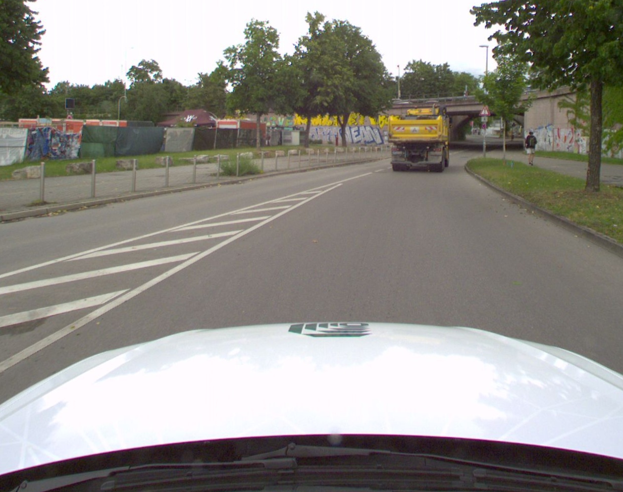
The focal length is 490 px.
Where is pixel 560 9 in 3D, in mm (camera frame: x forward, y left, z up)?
(8751, -4895, 4505)

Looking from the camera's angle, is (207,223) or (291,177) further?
(291,177)

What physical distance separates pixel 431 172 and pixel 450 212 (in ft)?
44.4

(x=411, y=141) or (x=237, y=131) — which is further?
(x=237, y=131)

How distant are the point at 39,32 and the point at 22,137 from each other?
26.3 ft

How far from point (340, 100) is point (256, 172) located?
2238 cm

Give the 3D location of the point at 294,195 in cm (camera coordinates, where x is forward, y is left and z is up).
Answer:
(1389, 48, 146)

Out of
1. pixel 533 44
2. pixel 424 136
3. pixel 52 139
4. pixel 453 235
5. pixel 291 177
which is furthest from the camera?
pixel 52 139

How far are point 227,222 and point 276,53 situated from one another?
28.4m

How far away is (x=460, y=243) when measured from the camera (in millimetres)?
7389

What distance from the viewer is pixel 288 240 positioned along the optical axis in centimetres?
765

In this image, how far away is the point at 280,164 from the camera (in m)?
28.1

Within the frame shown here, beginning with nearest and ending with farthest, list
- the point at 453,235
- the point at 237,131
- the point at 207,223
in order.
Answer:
1. the point at 453,235
2. the point at 207,223
3. the point at 237,131

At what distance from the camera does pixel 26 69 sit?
638 inches

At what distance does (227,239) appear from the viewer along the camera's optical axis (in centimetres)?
761

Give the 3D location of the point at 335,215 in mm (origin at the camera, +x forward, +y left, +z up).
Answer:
(10155, -496, 648)

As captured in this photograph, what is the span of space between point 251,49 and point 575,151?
2687 centimetres

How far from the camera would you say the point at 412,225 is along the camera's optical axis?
29.2ft

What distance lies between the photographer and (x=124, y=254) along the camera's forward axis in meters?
6.64

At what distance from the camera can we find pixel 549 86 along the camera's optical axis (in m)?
11.6

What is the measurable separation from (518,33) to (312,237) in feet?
25.9

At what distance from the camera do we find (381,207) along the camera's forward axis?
11.3m

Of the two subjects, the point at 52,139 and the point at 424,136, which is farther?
the point at 52,139
